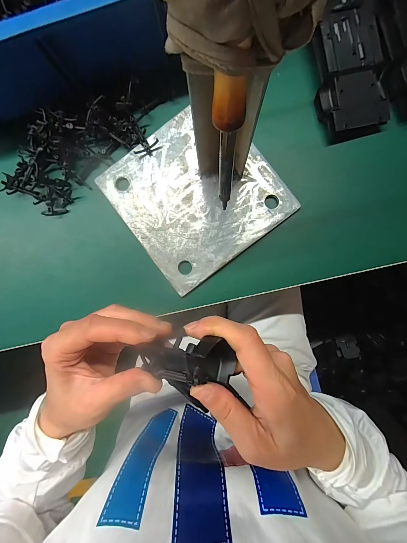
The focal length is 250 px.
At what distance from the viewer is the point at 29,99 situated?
0.298 metres

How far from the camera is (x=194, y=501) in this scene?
20.5 cm

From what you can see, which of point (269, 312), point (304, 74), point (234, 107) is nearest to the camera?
point (234, 107)

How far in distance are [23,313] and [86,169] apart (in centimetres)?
22.2

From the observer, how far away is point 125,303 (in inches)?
13.38

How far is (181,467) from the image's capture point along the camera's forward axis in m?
0.229

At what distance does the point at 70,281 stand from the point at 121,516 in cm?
26.1

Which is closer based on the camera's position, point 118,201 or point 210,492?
point 210,492

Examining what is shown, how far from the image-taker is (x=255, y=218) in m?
0.326

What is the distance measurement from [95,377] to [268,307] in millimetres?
325

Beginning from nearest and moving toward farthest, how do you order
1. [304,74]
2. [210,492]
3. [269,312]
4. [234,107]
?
[234,107]
[210,492]
[304,74]
[269,312]

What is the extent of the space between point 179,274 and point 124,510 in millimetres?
228

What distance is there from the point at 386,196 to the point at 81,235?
1.340 feet

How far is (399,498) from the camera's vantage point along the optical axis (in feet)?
0.781

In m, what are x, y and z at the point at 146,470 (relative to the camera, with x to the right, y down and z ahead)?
(-0.051, 0.176, 0.223)

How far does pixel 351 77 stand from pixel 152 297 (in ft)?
1.197

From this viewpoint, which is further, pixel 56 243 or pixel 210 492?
pixel 56 243

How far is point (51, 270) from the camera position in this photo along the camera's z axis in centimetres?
34.5

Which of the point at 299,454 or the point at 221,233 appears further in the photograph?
the point at 221,233

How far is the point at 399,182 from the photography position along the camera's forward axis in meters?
0.330

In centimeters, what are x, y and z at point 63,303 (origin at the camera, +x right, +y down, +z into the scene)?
(-19.5, 4.5, 35.1)

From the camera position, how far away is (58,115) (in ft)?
1.014

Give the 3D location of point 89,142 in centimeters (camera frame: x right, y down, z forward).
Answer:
(-15.3, -17.4, 33.8)
